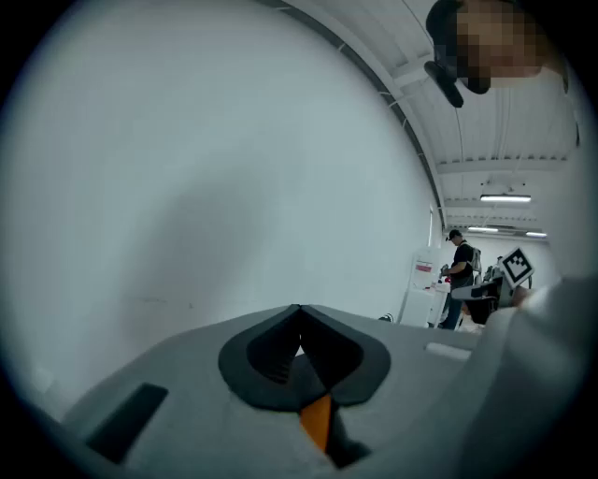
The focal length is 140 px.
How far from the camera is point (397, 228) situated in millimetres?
989

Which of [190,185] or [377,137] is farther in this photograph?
[377,137]

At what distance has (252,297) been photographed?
0.409 m

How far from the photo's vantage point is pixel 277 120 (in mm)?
429

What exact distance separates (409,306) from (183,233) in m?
1.950

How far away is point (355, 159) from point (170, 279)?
0.912 meters

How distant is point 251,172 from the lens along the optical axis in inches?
15.58

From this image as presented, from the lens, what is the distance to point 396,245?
98.8 cm

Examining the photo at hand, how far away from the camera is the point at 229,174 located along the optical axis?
1.184 feet

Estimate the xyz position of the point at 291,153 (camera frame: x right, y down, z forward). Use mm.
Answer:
(-28, -302, 465)

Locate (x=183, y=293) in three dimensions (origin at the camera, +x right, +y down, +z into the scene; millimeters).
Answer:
(-310, 150, 303)

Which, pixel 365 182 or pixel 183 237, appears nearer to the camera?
pixel 183 237

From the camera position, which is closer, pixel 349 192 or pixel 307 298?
pixel 307 298

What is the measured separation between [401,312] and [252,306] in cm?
171.8

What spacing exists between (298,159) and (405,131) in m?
1.860

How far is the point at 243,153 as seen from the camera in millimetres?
377

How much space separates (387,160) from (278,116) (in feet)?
2.912

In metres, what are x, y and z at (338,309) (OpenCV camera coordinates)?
(0.194, 0.351, 0.634)

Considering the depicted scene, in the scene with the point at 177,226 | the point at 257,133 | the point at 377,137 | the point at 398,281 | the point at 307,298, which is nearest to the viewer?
the point at 177,226

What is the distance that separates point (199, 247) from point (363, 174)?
828 mm

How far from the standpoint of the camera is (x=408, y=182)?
1.173 metres

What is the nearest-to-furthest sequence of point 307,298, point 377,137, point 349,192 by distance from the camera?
point 307,298 → point 349,192 → point 377,137

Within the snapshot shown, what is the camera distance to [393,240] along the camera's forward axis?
0.954 m
